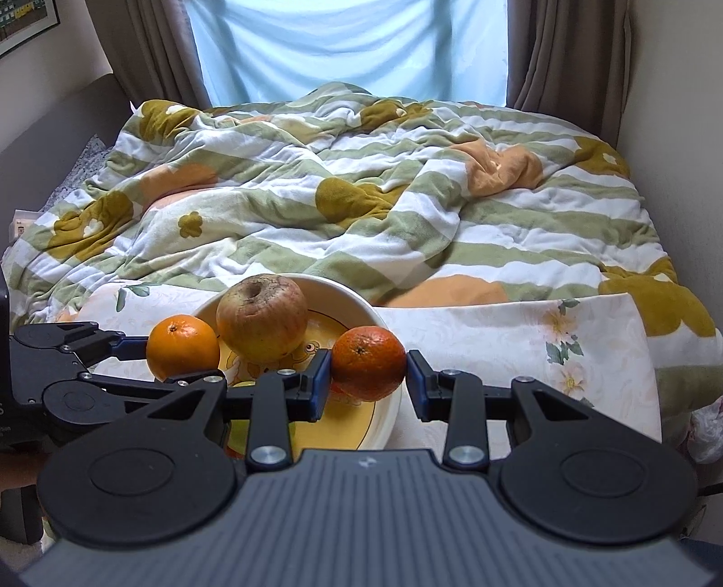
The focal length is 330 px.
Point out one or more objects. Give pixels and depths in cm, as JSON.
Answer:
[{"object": "darker mandarin", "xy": [368, 364], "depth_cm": 12.1}]

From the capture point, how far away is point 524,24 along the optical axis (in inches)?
31.36

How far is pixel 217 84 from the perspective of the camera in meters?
1.256

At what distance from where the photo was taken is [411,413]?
233mm

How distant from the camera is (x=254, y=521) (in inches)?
1.54

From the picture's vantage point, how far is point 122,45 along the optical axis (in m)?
0.920

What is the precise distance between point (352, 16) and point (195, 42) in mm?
678

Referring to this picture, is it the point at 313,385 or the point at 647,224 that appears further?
the point at 647,224

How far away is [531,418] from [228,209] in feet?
2.347

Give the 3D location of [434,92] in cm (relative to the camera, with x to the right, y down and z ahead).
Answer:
(27.6, -75.0, 119.8)

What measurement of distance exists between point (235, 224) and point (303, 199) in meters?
0.157

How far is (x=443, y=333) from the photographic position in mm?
279

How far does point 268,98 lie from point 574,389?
1.541 m

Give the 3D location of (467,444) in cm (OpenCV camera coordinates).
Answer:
(2.1, 3.4, 6.1)

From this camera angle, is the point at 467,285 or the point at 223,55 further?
the point at 223,55

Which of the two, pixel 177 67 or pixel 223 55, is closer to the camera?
pixel 177 67

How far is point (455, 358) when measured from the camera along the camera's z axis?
25.6 centimetres

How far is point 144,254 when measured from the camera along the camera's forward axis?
649mm
